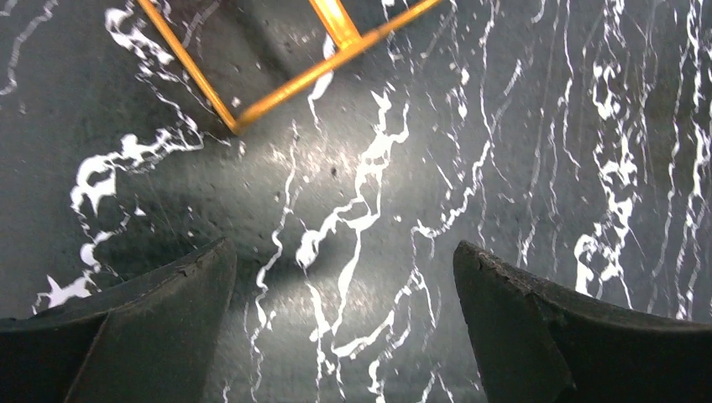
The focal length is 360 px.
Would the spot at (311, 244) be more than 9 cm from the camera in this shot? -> yes
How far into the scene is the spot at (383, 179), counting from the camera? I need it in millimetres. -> 215 mm, roughly.
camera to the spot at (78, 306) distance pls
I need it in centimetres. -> Looks like 8.2 cm.
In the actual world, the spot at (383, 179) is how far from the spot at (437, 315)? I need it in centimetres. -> approx 9.5 cm
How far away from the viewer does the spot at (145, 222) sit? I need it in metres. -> It's roughly 0.172 m from the lens.
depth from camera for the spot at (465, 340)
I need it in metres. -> Depth: 0.241 m.
